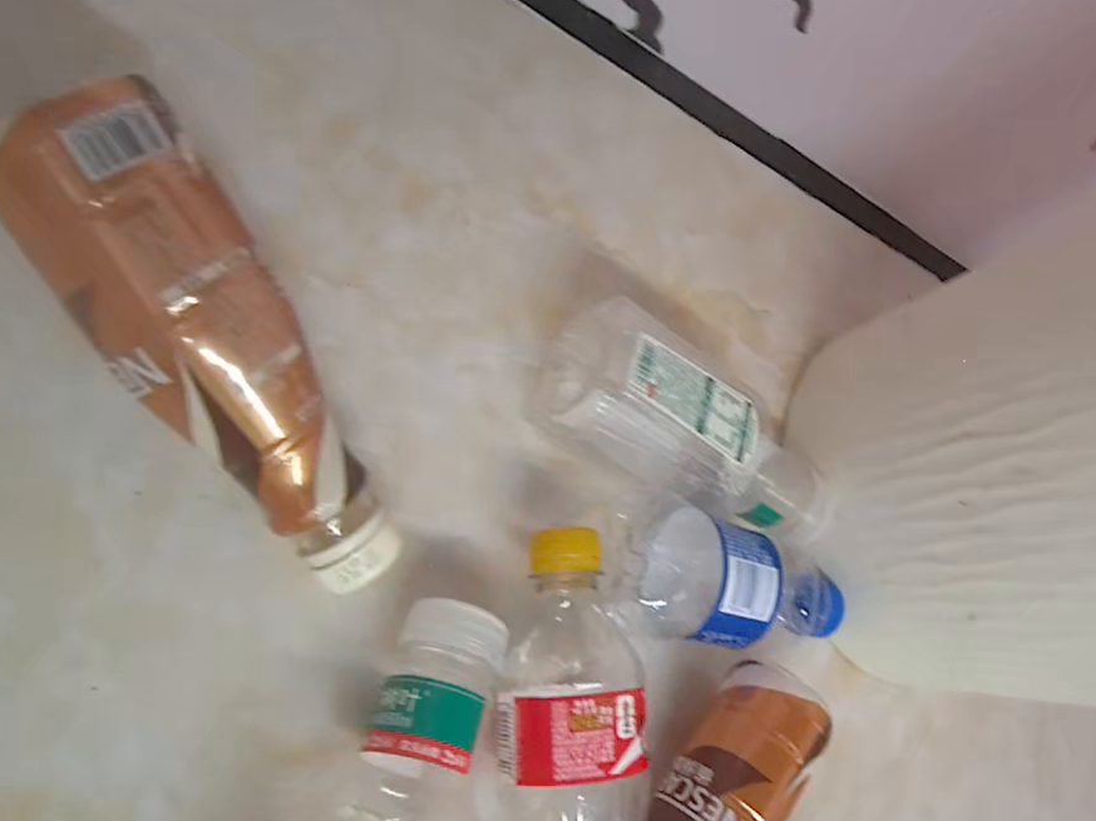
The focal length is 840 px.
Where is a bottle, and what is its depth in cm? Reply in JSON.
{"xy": [576, 687], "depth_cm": 32.4}
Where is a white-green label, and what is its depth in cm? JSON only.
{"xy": [676, 384], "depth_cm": 36.7}
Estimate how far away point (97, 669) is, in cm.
27.4
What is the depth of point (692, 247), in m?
0.470
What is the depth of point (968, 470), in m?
0.387
